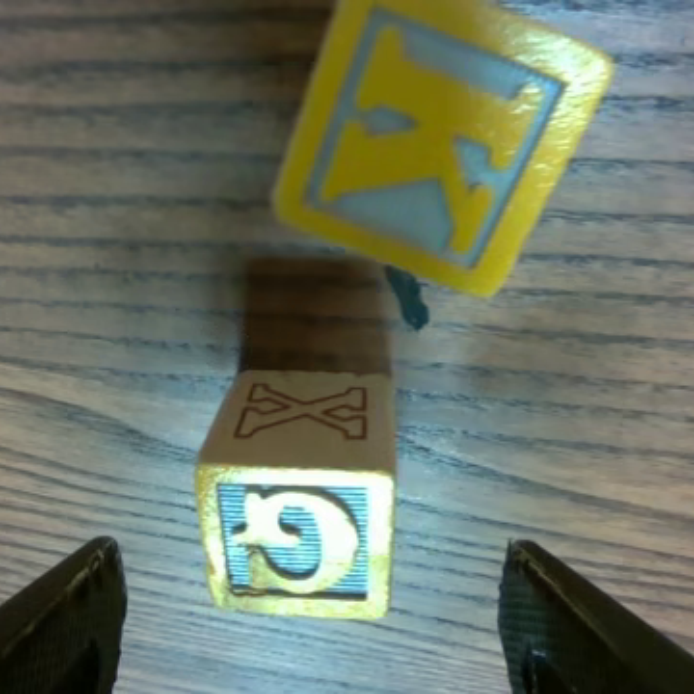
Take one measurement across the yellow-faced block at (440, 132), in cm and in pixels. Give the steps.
True size ≈ 2.9 cm
Opposite edges: (313, 81), (557, 179)
Apparent size = √((557 − 313)² + (179 − 81)²) = 263 px
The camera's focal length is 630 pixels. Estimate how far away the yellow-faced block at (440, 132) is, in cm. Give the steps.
Depth = focal length × true size ÷ apparent size = 630 × 2.9 ÷ 263 = 6.9 cm
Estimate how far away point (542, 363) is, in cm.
11.2
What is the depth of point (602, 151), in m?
0.097
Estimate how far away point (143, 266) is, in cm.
11.2
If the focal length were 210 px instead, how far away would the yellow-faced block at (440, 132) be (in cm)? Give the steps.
Depth = focal length × true size ÷ apparent size = 210 × 2.9 ÷ 263 = 2.3 cm
